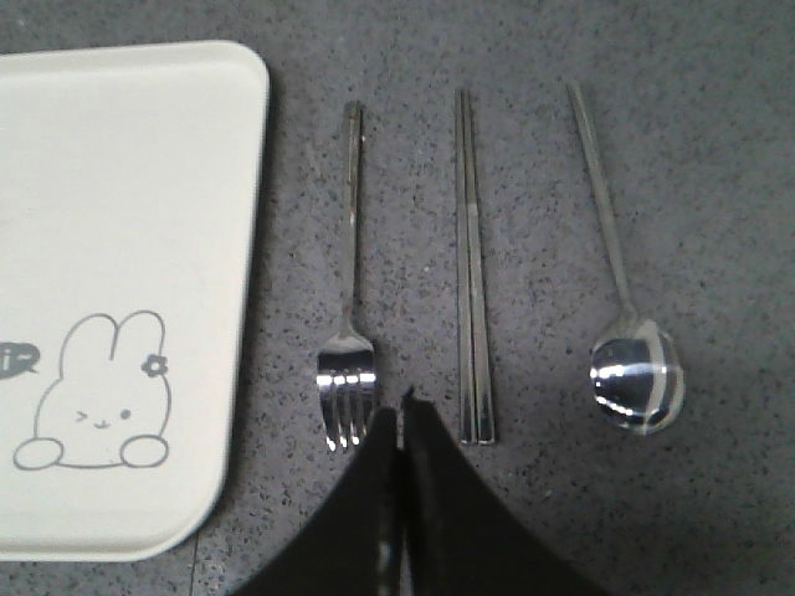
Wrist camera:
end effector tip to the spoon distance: 6.8 inches
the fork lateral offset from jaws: left: 0.9 inches
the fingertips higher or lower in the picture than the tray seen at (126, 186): lower
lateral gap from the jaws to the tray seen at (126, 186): left: 5.6 inches
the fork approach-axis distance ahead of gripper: 6.0 inches
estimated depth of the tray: 12.5 inches
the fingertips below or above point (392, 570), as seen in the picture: above
